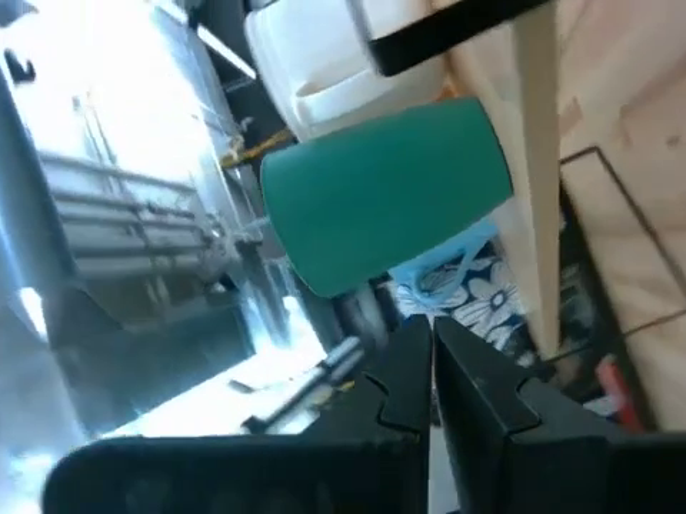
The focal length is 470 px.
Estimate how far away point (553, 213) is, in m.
0.198
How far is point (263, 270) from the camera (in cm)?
351.8
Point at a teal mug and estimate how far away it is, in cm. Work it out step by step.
Pixel: (382, 186)
Endpoints: (361, 124), (413, 255)
Size in the image = sqrt((413 - 361)^2 + (255 - 124)^2) = 141 px
True size ≈ 6.7 cm
Depth = focal length * true size / size in the image = 470 * 6.7 / 141 = 22.3 cm
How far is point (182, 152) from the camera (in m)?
3.179
